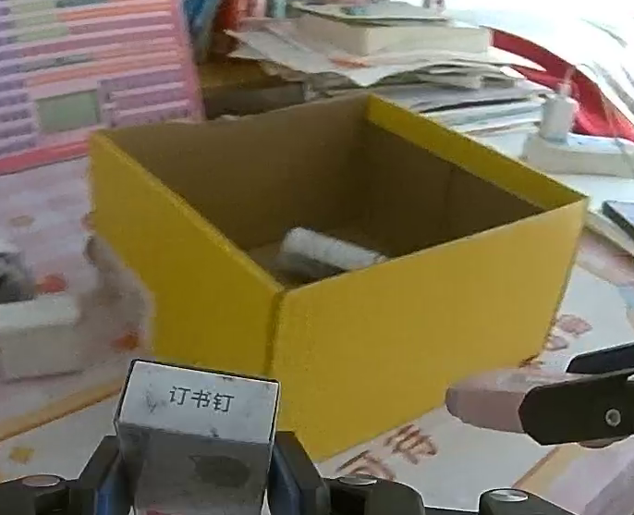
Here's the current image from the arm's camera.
the staple box near x=198, y=449 distance from lens = 12.1 centimeters
the point at x=291, y=25 range from camera = 88.8 centimeters
the point at x=612, y=256 depth from viewpoint = 62.4 centimeters
